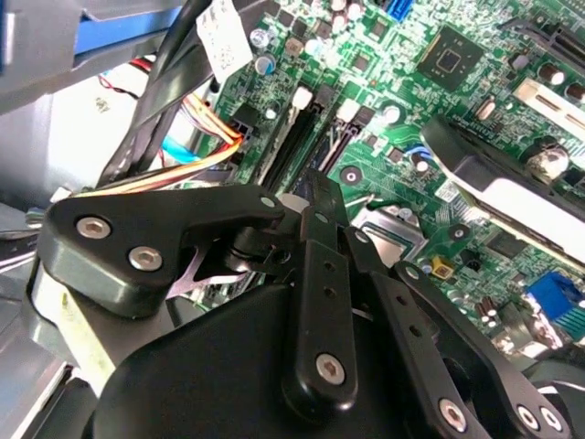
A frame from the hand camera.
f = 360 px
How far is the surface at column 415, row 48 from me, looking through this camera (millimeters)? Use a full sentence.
The depth of the surface at column 415, row 48 is 161 mm.
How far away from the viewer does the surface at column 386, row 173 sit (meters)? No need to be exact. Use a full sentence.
Looking through the camera, the surface at column 386, row 173 is about 0.20 m away.
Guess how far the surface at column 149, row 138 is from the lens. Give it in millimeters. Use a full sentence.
The z-distance from the camera to the surface at column 149, row 138 is 145 mm.
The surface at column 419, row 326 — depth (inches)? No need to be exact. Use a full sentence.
The surface at column 419, row 326 appears at a camera distance of 3 in.
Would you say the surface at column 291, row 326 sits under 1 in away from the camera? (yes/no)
No
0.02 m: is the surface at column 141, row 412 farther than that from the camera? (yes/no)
Yes
